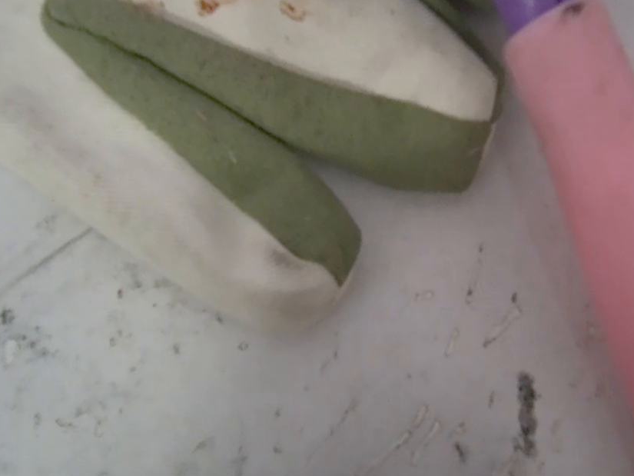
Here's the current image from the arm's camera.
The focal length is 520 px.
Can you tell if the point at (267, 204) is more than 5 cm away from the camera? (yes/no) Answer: yes
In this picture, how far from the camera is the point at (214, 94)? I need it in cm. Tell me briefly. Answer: Roughly 10.8 cm from the viewpoint.
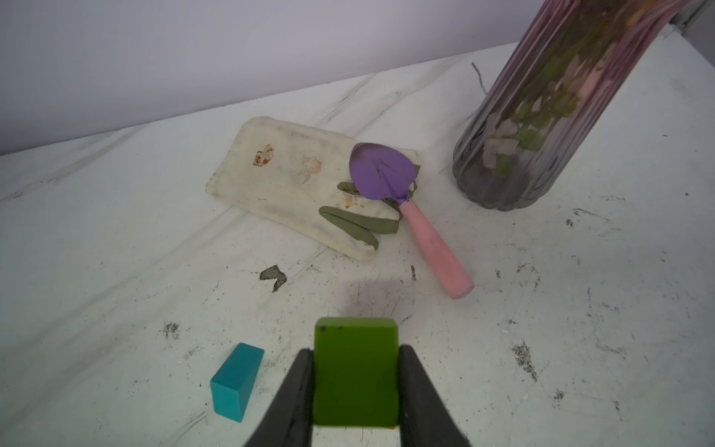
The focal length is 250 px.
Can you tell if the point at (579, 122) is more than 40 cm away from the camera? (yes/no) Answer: no
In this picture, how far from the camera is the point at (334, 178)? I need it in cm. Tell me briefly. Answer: Roughly 31.5 cm from the viewpoint.
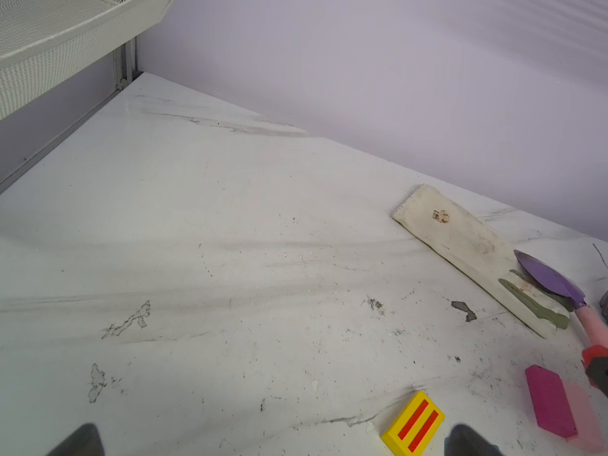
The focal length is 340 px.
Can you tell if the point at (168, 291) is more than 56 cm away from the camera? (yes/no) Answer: no
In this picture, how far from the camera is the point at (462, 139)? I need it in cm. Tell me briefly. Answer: Roughly 61.2 cm from the viewpoint.
